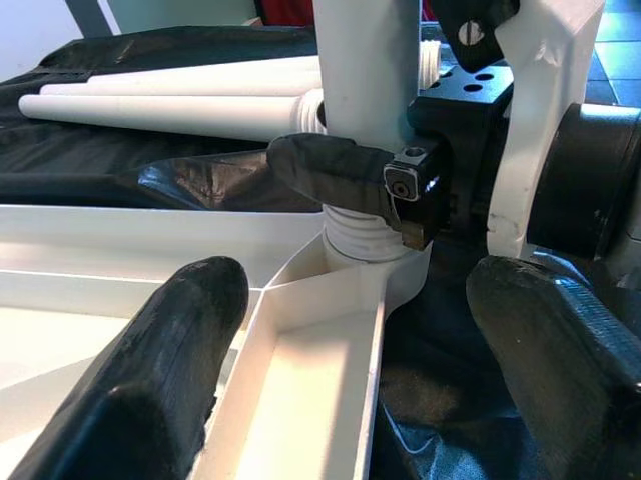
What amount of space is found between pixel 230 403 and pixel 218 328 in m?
0.062

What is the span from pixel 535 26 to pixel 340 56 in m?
0.058

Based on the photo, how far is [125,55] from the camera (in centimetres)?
48.0

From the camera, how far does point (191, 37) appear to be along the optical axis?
0.492 meters

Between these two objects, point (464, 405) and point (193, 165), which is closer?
point (464, 405)

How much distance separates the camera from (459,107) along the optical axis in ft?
0.381

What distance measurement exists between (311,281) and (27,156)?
0.271 m

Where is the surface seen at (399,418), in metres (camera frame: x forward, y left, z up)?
(0.147, -0.026, -0.065)

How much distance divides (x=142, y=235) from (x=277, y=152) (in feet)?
0.362

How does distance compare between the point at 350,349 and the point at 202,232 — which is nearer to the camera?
the point at 350,349

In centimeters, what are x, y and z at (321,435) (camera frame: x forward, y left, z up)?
(13.6, 0.2, -6.6)

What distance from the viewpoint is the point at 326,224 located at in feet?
0.565

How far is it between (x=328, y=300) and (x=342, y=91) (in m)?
0.082

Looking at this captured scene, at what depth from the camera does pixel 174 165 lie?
0.268m

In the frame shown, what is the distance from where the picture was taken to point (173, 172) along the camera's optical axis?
263 mm

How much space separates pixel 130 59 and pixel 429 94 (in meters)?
0.462

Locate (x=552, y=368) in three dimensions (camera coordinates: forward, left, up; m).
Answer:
(0.068, -0.038, -0.022)

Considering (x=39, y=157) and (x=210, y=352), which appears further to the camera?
(x=39, y=157)

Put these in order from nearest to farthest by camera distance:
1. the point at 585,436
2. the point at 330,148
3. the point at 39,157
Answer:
1. the point at 585,436
2. the point at 330,148
3. the point at 39,157

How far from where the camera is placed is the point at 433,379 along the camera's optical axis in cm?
15.5

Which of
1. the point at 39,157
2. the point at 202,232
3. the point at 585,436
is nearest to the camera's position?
the point at 585,436

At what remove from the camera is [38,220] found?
232mm

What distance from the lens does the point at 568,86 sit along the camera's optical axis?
0.103 m
